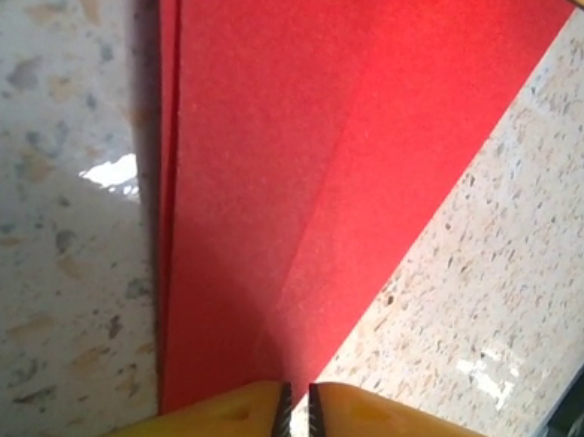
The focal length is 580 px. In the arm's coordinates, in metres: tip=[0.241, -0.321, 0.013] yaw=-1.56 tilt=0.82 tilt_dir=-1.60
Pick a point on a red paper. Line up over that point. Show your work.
Red paper: pixel (360, 42)
Spot straight below the gripper: (281, 395)
Offset right in the picture ≈ 0.016 m
Offset up in the picture ≈ 0.056 m
Picture right, in the arm's axes = (cos(yaw), sin(yaw)) = (cos(-1.56), sin(-1.56)) = (0.011, -1.000)
Picture up, in the arm's axes = (-sin(yaw), cos(yaw)) = (1.000, 0.011)
Move = offset right * picture right + offset up * picture up = 0.016 * (0.011, -1.000) + 0.056 * (1.000, 0.011) = (0.056, -0.015) m
Goal = tip + move = (0.241, -0.321) + (0.056, -0.015) = (0.297, -0.336) m
Length of the move = sqrt(0.056^2 + (-0.015)^2) = 0.058 m
Already lined up (within 0.02 m)? 0.058 >= 0.02, so no
